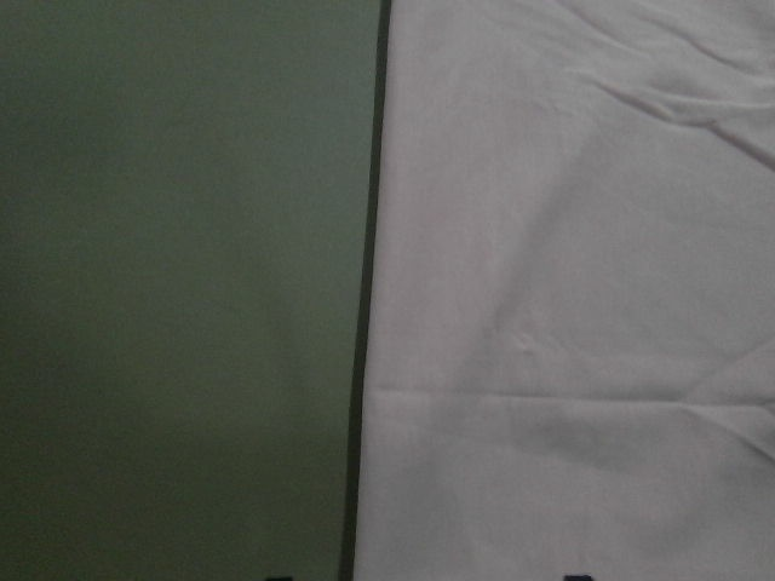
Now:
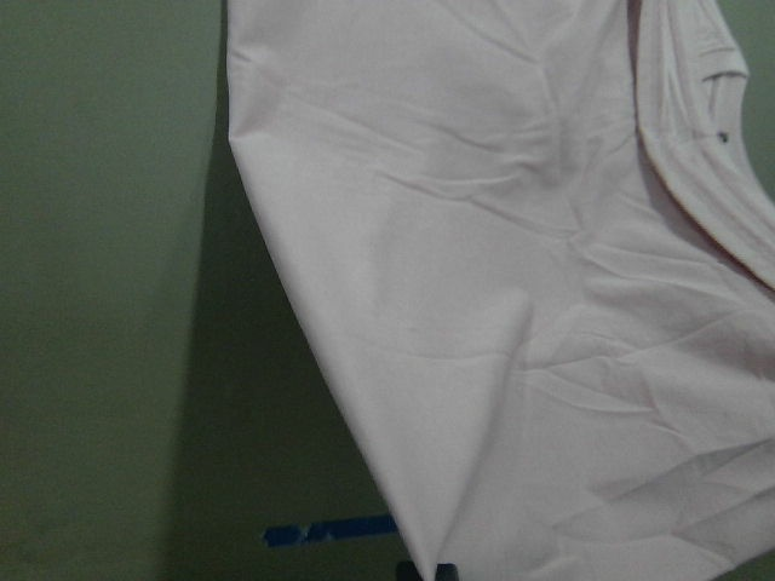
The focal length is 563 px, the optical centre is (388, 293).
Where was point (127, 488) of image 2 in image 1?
out of view
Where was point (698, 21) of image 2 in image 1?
out of view
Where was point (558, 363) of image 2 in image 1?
out of view
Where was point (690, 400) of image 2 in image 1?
out of view
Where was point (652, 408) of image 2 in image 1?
out of view
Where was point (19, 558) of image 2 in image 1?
out of view
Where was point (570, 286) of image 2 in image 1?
out of view
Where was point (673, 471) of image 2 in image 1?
out of view
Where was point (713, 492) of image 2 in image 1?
out of view
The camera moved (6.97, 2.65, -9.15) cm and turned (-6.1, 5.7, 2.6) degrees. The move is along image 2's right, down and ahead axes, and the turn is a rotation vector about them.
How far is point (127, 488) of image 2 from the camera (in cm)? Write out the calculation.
Same point in image 1: out of view, so can't triangulate
Depth by eye ≈ 26.3 cm
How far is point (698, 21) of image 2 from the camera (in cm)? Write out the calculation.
Same point in image 1: out of view, so can't triangulate
Depth by eye ≈ 39.2 cm
